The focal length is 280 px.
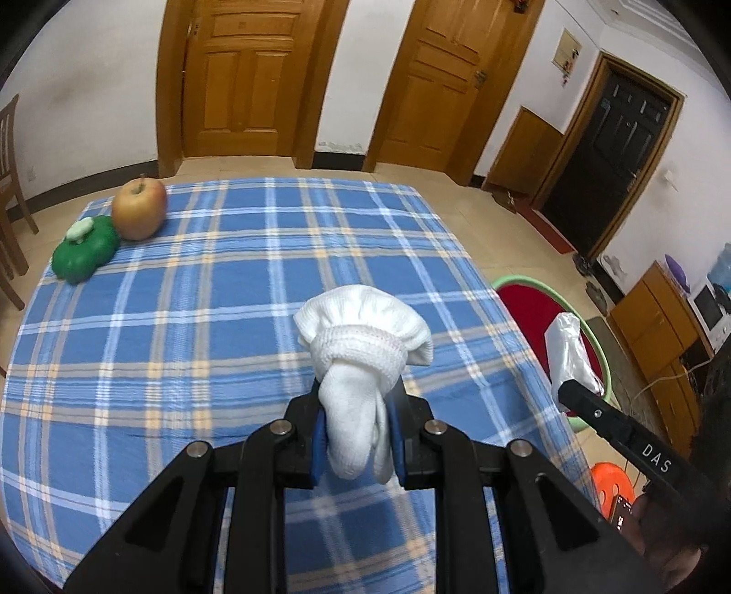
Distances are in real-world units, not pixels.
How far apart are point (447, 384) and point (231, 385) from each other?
0.535 feet

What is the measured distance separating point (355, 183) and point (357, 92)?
139.0 cm

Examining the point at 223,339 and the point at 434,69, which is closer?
the point at 223,339

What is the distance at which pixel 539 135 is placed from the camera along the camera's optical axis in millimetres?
1810

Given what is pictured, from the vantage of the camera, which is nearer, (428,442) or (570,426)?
(428,442)

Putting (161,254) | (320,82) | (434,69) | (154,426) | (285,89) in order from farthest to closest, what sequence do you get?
(434,69) → (285,89) → (320,82) → (161,254) → (154,426)

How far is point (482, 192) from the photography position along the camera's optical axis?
220.4 cm

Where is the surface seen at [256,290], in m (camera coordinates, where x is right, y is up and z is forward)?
(-0.091, 0.010, 0.229)

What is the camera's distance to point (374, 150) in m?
1.688

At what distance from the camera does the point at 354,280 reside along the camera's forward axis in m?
0.265

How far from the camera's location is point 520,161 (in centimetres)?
203.8

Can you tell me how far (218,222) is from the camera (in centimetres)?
27.7

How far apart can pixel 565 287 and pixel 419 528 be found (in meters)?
1.961

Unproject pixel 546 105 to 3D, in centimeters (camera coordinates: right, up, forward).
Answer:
(159.1, 170.0, 158.5)

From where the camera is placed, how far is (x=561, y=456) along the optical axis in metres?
0.183

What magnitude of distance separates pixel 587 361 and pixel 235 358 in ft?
0.853

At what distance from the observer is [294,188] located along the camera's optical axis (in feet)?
1.173

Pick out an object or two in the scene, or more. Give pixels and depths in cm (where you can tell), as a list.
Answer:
- apple (139, 207): 20.1 cm
- blue plaid tablecloth (182, 343): 17.9 cm
- green toy pepper (84, 256)
- white rolled sock (361, 347): 9.7 cm
